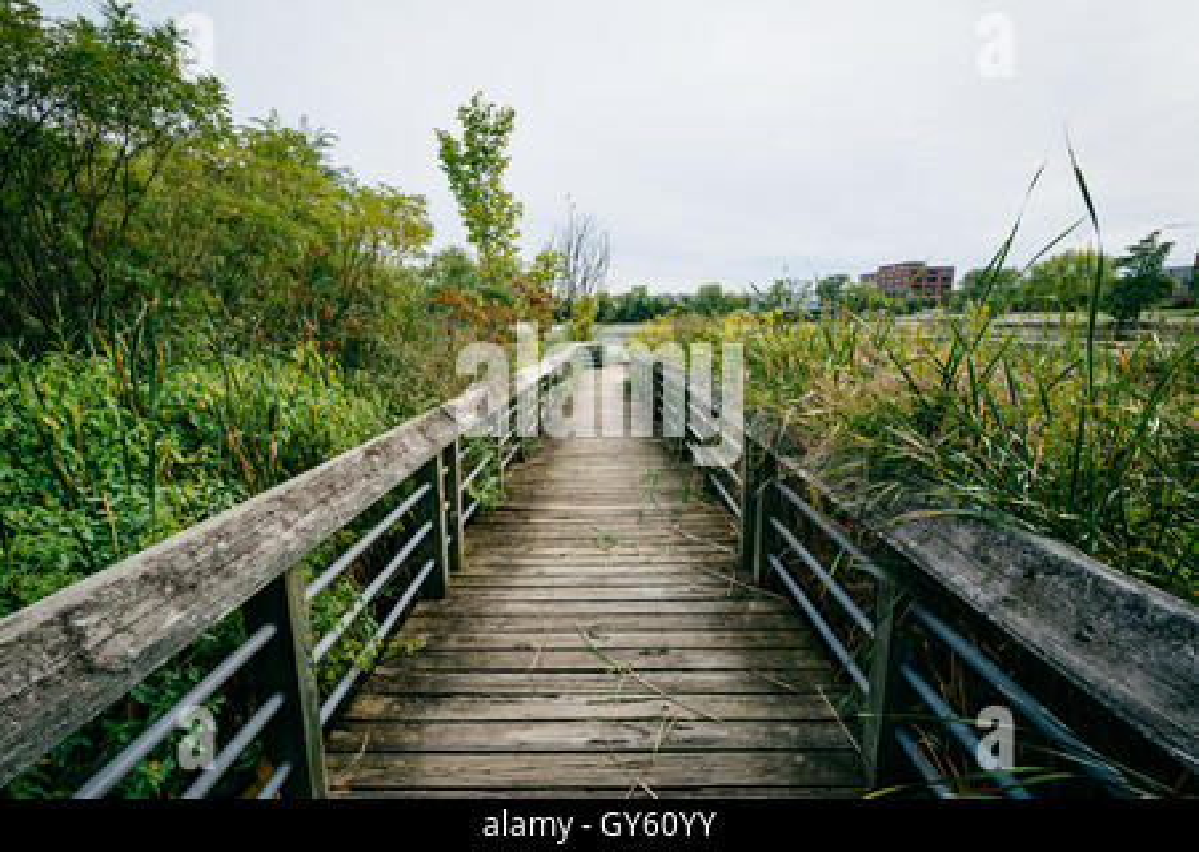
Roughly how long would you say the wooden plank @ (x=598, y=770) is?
about 1.62 m

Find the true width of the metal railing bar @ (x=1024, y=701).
about 0.03 m

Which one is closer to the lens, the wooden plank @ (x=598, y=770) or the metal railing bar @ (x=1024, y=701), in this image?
the metal railing bar

